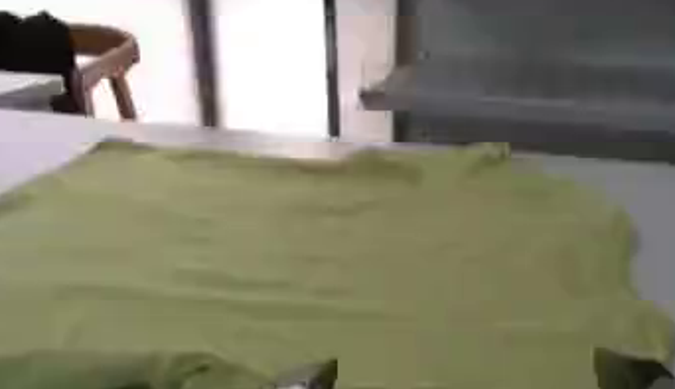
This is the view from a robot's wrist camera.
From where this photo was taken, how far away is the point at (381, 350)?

Around 35 centimeters

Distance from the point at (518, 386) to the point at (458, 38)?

Around 135 centimeters

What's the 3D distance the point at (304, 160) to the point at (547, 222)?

Around 26 centimeters

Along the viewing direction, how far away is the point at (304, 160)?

Around 66 centimeters

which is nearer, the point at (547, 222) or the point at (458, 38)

The point at (547, 222)

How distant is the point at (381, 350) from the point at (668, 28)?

Around 133 centimeters

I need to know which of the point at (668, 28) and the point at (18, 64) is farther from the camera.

The point at (18, 64)

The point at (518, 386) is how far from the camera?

Around 31 centimeters

